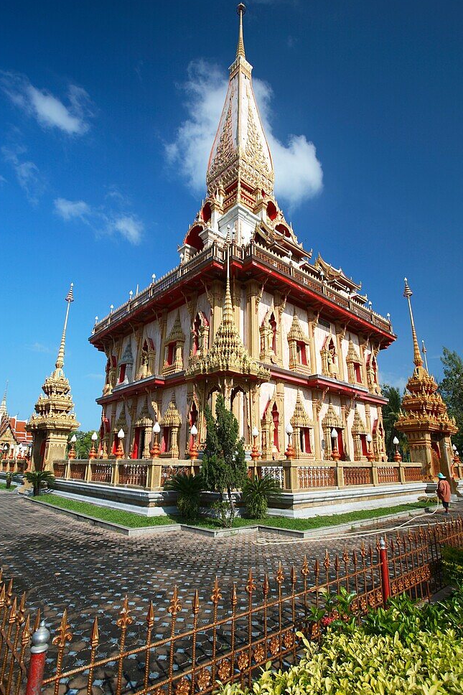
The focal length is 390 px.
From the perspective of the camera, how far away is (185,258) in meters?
28.1

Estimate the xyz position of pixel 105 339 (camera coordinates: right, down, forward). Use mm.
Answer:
(-10014, -612, 31089)

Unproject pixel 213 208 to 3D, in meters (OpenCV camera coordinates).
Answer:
(-1.23, -9.55, 26.99)

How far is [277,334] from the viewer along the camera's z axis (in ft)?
70.0

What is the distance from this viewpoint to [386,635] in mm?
3271

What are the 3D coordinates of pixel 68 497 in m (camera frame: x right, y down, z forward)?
(-7.62, 6.99, 18.28)

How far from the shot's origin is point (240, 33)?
36.5m

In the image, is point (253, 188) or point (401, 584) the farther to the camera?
point (253, 188)

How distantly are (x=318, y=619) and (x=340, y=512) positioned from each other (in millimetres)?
10756

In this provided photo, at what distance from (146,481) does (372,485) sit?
29.5 feet

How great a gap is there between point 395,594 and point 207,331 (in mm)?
16192

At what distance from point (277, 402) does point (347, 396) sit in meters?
6.85

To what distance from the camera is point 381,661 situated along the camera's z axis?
2.79m

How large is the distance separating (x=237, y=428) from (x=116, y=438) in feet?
53.8

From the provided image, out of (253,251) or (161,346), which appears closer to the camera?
(253,251)

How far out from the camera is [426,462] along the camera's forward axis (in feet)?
69.6

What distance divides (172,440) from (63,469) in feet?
20.1

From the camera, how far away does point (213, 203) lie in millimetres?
26949

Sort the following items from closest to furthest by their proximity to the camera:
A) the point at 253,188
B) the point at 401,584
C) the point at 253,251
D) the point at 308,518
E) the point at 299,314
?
the point at 401,584, the point at 308,518, the point at 253,251, the point at 299,314, the point at 253,188

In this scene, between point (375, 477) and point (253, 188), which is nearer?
point (375, 477)

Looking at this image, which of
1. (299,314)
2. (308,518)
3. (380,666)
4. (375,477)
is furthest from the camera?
(299,314)

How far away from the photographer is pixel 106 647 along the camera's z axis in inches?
162

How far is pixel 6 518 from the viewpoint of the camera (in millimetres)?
13433
